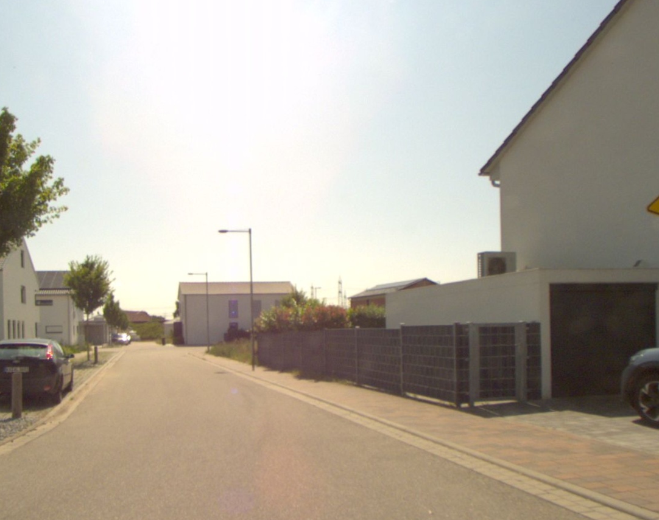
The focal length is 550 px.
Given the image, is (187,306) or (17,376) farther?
(187,306)

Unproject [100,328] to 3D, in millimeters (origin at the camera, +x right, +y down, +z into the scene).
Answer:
(-30464, 8860, 68863)

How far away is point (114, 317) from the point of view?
6057 centimetres

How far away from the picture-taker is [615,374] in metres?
11.7

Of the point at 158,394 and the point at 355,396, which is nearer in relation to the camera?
the point at 355,396

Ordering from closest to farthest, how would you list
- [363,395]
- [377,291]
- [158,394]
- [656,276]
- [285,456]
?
1. [285,456]
2. [656,276]
3. [363,395]
4. [158,394]
5. [377,291]

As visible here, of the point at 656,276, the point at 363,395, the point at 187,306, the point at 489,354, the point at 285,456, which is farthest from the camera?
the point at 187,306

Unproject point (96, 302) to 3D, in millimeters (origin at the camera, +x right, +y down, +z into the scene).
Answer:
(-11829, 2101, 26418)

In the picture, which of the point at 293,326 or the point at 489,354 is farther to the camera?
the point at 293,326

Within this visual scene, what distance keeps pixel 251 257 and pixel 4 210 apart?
60.6 feet

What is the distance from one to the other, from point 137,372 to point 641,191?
17.9 meters

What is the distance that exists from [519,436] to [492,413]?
1988mm

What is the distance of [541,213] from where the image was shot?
1540cm

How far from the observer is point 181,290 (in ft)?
230

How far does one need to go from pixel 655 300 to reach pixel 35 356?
510 inches

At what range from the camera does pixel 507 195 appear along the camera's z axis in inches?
652

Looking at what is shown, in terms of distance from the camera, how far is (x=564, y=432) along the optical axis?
26.8ft

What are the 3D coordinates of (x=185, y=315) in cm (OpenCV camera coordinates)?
(-1757, 673, 6451)

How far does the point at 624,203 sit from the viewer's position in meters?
13.2

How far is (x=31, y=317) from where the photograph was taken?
135ft

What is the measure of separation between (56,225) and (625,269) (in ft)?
37.8

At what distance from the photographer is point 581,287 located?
36.3 ft

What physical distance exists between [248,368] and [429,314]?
1135cm
